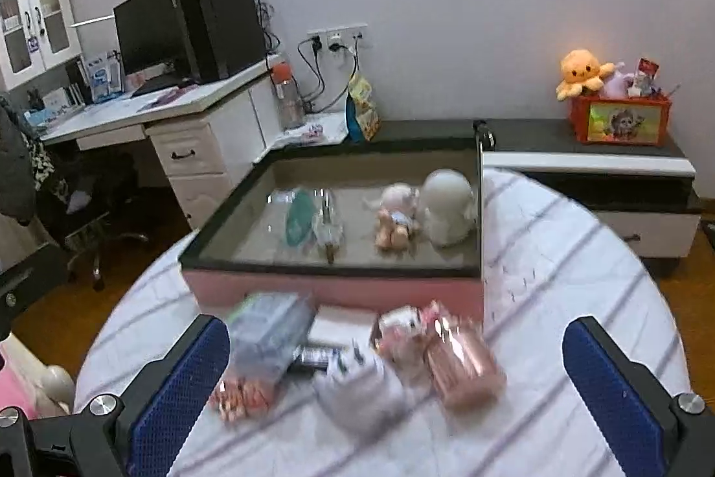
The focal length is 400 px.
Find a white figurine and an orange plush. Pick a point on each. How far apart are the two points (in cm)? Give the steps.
White figurine: at (445, 199), depth ~ 35.9 cm
Orange plush: at (582, 71), depth ~ 108.5 cm
Offset across the image ~ 67.4 cm
Depth offset = 108.5 - 35.9 = 72.6 cm
Distance = sqrt(offset across the image**2 + depth offset**2) = sqrt(67.4**2 + 72.6**2) = 99.1 cm
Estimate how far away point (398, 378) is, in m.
0.272
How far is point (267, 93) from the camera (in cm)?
140.2
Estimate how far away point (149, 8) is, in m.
1.317
